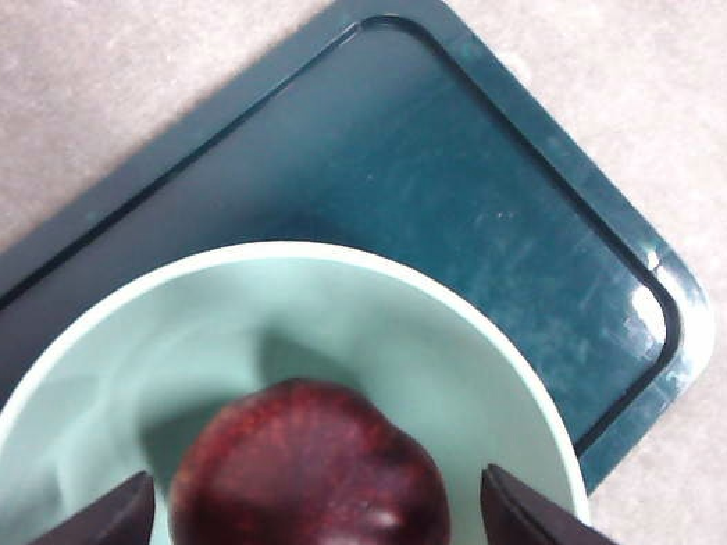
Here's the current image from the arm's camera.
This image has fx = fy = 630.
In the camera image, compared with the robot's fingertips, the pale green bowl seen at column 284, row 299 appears higher.
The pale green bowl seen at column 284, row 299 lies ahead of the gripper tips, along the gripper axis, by 41mm.
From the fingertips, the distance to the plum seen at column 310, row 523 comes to 8mm.
